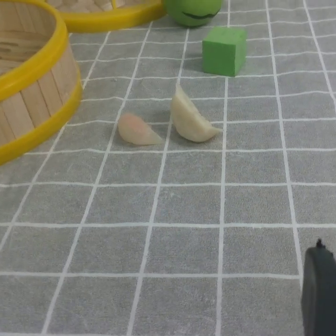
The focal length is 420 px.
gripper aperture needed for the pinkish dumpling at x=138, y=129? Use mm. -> The breadth of the pinkish dumpling at x=138, y=129 is about 22 millimetres.
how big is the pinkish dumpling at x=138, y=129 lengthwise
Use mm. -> The real-world length of the pinkish dumpling at x=138, y=129 comes to approximately 35 millimetres.
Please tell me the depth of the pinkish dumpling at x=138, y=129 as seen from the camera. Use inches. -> The camera sees the pinkish dumpling at x=138, y=129 at a depth of 13.8 inches.
